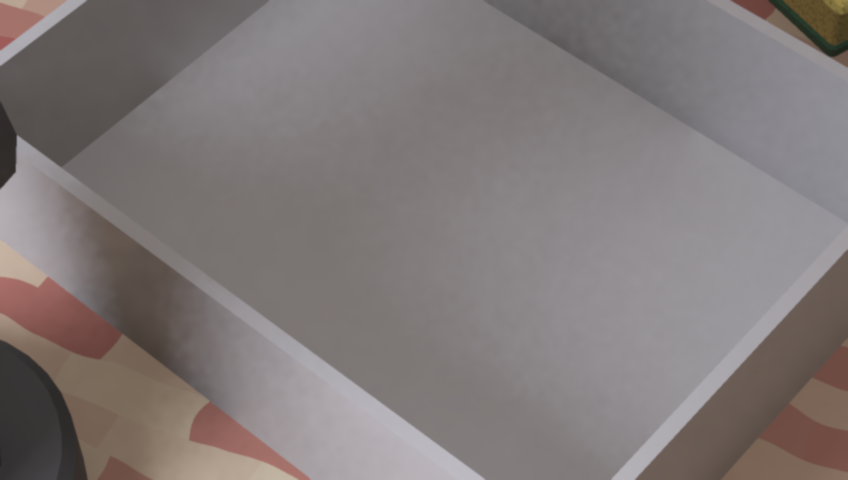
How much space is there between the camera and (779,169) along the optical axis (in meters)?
0.744

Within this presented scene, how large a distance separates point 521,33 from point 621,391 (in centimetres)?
17.1

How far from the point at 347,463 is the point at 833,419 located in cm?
17.0

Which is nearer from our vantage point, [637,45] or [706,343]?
[706,343]

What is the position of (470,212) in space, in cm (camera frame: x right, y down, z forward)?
(1.7, -1.0, 74.2)

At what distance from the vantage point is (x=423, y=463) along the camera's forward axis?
1.984ft

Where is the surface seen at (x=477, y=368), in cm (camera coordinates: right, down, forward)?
(1.9, 4.5, 70.1)

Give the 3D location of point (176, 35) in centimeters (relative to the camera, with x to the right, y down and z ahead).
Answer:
(-9.5, -7.8, 77.1)

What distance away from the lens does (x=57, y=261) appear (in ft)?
2.343

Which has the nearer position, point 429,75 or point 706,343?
point 706,343

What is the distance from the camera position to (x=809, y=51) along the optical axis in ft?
2.282

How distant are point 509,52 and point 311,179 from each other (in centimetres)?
9.8

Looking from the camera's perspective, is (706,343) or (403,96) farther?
(403,96)

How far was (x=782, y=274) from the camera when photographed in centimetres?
72.3

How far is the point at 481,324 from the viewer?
0.712 meters

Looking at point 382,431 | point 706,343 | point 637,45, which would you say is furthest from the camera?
point 637,45

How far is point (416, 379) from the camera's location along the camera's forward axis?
698 millimetres

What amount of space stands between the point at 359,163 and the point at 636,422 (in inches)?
5.91

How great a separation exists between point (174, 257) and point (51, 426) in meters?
0.068

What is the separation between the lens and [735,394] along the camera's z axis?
24.87 inches

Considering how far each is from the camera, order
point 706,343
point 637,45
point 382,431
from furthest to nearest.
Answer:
1. point 637,45
2. point 706,343
3. point 382,431

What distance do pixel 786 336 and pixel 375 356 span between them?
146mm

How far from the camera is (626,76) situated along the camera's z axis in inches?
30.42
